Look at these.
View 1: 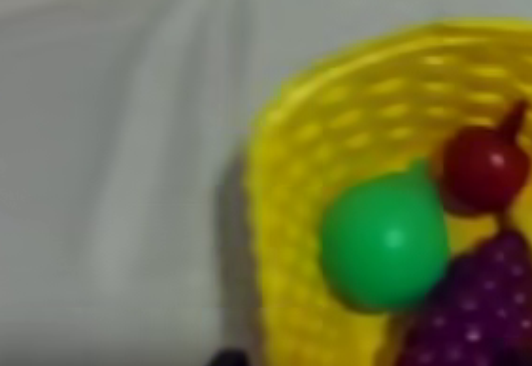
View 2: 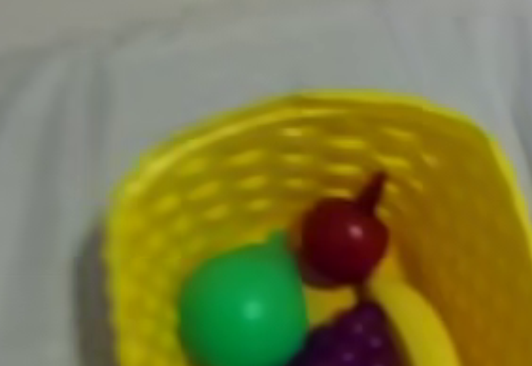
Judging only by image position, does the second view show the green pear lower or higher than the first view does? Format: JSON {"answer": "lower"}
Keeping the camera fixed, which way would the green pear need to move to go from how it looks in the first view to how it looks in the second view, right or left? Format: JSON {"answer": "left"}
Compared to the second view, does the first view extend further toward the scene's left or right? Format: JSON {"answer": "left"}
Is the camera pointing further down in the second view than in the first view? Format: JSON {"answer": "no"}
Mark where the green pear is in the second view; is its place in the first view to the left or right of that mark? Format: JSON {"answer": "right"}
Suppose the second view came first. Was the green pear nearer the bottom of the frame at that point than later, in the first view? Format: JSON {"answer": "yes"}
